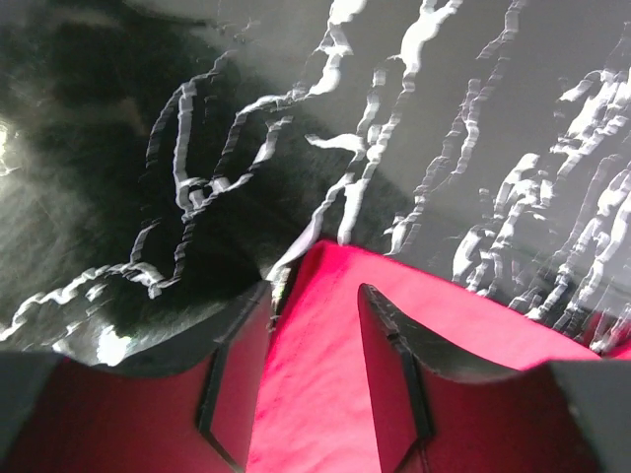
the spot at column 63, row 18 distance to camera (cm) ... 9
distant one of the spot at column 524, row 98, the spot at column 41, row 348 ... spot at column 524, row 98
which nearer the spot at column 135, row 328 or the spot at column 376, row 212 ... spot at column 135, row 328
